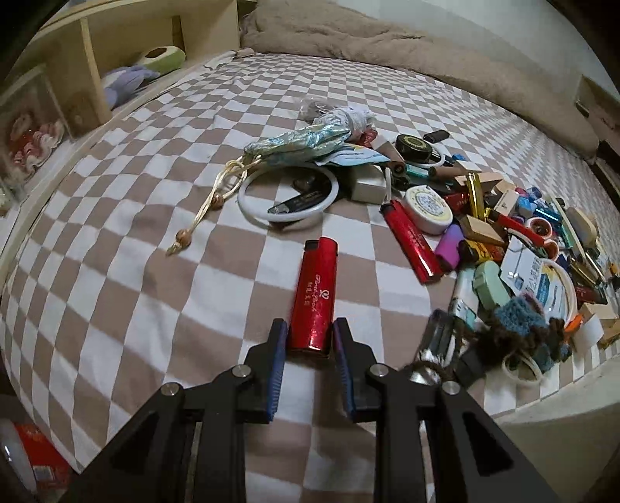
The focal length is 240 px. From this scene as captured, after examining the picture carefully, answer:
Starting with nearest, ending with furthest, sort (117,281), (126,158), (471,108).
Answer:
1. (117,281)
2. (126,158)
3. (471,108)

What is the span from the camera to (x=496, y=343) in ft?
0.382

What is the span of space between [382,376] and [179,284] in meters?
0.128

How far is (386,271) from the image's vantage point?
0.161m

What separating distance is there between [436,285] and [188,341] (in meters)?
0.170

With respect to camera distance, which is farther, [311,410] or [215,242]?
[215,242]

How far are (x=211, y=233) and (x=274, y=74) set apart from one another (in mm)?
510

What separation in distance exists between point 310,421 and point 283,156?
190 mm

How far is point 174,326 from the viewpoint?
12.0 centimetres

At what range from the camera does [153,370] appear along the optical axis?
10.3 centimetres

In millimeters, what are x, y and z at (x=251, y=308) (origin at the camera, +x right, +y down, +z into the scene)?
(-32, 26, 134)

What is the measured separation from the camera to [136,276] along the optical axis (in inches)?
5.31

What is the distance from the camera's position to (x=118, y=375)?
0.098m

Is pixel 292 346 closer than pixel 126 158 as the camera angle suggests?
Yes

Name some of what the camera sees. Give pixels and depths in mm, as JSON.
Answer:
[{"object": "glossy red rectangular lighter", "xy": [315, 296], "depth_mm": 128}, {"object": "brown-and-white checked bedsheet", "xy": [116, 271], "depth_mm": 135}]

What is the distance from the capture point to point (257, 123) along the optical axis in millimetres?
276

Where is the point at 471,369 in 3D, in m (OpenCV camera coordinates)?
(0.101, 0.065, 0.112)

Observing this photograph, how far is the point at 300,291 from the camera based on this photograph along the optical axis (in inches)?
5.29
